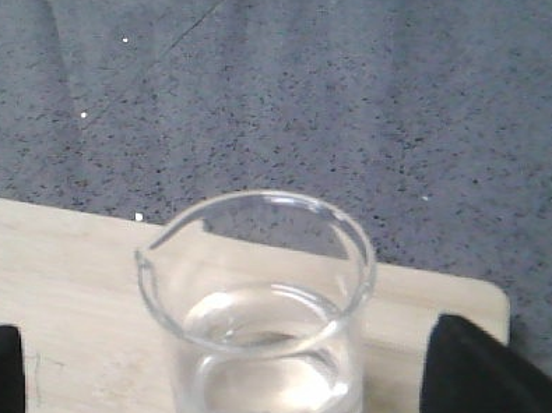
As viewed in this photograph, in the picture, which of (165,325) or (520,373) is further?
(165,325)

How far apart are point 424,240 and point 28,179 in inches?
7.06

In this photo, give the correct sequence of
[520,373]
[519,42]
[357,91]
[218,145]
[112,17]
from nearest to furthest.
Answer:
[520,373] < [218,145] < [357,91] < [519,42] < [112,17]

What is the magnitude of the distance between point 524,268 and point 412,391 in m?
0.088

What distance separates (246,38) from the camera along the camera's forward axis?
0.434 m

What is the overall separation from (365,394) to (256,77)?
23.9 centimetres

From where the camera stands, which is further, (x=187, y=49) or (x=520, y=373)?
(x=187, y=49)

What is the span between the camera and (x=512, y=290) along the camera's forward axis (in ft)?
0.804

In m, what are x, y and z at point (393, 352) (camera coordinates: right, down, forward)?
(0.033, 0.042, 0.201)

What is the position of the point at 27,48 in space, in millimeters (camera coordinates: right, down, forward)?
(-164, -104, 439)

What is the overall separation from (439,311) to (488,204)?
89 millimetres

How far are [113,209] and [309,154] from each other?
9.5 centimetres

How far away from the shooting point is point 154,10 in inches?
19.03

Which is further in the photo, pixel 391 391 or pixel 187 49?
pixel 187 49

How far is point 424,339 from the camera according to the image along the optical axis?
0.204 meters

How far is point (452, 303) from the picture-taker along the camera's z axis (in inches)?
8.46

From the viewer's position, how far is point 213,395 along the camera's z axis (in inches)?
5.90

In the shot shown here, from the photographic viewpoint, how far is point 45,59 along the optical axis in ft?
1.388

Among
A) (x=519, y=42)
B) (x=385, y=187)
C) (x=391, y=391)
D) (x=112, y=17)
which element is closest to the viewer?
(x=391, y=391)

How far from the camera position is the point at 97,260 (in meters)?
0.240

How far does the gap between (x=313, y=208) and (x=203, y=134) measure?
188mm

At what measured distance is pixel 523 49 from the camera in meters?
0.401

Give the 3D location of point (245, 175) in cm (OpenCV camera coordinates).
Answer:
(-1.4, -1.4, 31.1)
